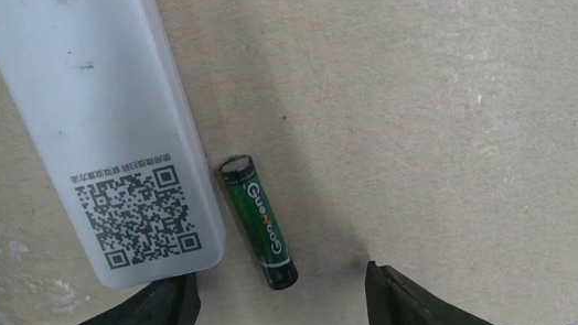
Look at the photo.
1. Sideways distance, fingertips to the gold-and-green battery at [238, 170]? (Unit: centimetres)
Left: 1.2 centimetres.
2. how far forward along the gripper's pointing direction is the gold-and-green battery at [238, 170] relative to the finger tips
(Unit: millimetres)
Approx. 9 millimetres.
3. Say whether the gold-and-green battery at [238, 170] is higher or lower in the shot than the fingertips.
Higher.
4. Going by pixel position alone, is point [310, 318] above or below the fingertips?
Below.
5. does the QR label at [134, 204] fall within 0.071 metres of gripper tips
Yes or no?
Yes.
